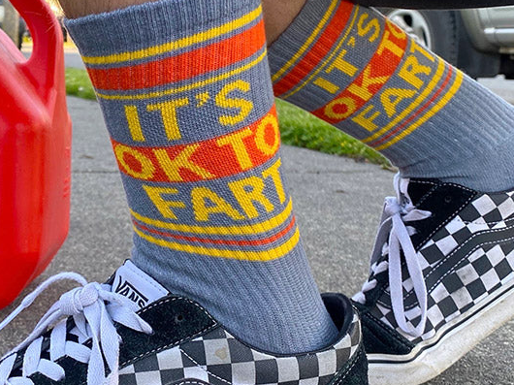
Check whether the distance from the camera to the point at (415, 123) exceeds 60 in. No.
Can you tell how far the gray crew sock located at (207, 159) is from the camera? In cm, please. Estimated at 57 cm.
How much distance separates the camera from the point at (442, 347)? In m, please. 0.77 m.
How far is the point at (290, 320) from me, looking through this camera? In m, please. 0.62 m, roughly.
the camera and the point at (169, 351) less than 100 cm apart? Yes.
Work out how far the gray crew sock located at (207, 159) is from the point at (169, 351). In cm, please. It's about 10 cm.
